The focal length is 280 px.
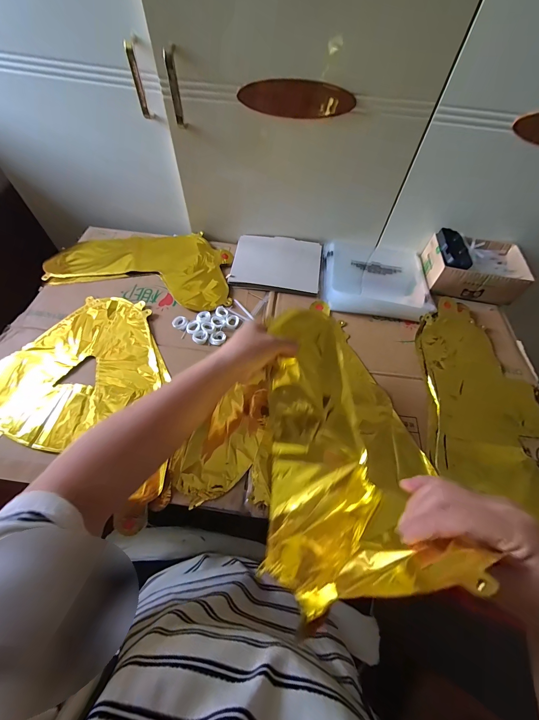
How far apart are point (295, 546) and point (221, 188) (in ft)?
2.27

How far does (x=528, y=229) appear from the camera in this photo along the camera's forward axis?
27.13 inches

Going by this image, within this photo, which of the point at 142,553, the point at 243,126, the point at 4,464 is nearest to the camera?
the point at 4,464

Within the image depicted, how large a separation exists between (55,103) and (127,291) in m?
0.72

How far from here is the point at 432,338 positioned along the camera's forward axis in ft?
1.83

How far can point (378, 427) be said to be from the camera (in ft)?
1.52

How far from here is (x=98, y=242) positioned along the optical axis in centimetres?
66.1

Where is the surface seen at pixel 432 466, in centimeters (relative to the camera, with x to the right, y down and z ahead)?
(25.0, 16.3, 42.8)

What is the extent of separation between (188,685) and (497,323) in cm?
73.9

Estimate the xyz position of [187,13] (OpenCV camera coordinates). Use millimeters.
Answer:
(-124, -525, 425)

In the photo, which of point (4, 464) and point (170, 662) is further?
point (4, 464)

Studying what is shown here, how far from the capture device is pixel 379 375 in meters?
0.52

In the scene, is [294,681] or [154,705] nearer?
[154,705]

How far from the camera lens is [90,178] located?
995 millimetres

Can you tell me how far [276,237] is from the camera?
700mm

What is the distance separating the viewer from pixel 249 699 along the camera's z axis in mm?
199

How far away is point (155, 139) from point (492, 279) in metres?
1.22

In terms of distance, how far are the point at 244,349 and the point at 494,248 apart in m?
0.69

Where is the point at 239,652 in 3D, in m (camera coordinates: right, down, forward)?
(-0.025, 0.245, 0.235)

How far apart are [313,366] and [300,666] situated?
11.85 inches

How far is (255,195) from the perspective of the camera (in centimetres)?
65.7

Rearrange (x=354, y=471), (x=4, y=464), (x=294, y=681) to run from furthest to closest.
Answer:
(x=4, y=464)
(x=354, y=471)
(x=294, y=681)

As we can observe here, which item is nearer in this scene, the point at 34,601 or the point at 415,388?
the point at 34,601
